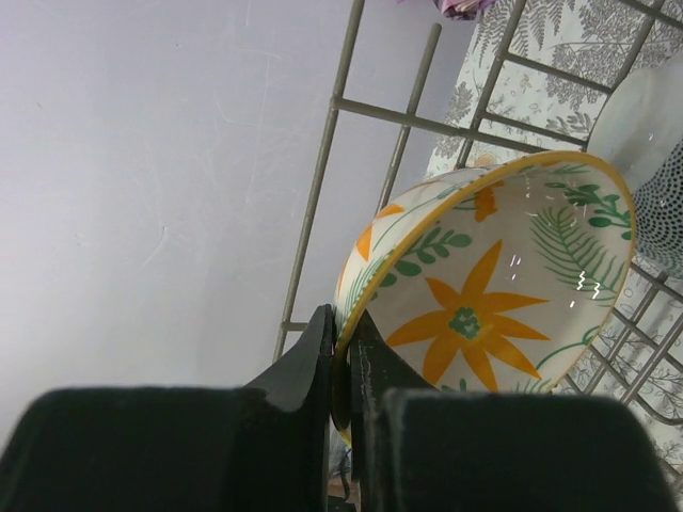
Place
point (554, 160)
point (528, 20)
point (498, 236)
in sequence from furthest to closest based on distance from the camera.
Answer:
point (528, 20)
point (498, 236)
point (554, 160)

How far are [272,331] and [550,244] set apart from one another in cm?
55.4

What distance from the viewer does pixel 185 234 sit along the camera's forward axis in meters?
0.557

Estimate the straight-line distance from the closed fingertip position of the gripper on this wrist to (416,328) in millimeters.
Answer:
41

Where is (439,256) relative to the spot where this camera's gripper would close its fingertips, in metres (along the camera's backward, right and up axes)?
(-0.018, 0.038, 0.020)

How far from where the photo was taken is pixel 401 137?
0.646 ft

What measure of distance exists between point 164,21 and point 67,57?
10.7 centimetres

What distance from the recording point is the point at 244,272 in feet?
1.999

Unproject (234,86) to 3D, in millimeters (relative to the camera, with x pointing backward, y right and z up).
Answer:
(-490, -131, 206)

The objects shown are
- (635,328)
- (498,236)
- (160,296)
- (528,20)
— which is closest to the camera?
(498,236)

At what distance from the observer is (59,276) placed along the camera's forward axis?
21.11 inches

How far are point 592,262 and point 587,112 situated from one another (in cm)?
22.8

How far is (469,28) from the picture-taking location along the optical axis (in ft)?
1.653

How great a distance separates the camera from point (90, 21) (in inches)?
16.66

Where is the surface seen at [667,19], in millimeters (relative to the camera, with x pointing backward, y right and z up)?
(-214, 166, 125)

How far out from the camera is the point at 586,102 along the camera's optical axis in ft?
1.112

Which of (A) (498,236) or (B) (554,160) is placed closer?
(B) (554,160)

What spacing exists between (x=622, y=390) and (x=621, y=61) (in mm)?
245

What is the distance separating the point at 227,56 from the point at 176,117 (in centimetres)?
9.3

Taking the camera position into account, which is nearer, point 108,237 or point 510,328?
point 510,328

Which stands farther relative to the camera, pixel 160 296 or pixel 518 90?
pixel 160 296

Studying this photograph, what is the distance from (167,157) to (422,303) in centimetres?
43.9

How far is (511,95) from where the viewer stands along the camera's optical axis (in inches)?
16.56

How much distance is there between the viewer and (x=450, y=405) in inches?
1.32

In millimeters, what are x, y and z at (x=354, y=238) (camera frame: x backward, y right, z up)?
(-633, 14, 34)

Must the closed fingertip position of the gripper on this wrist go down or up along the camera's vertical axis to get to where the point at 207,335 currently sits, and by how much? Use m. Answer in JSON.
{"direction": "down", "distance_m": 0.096}

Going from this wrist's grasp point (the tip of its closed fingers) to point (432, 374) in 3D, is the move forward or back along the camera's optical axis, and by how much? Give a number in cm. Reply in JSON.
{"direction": "forward", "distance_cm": 2.7}
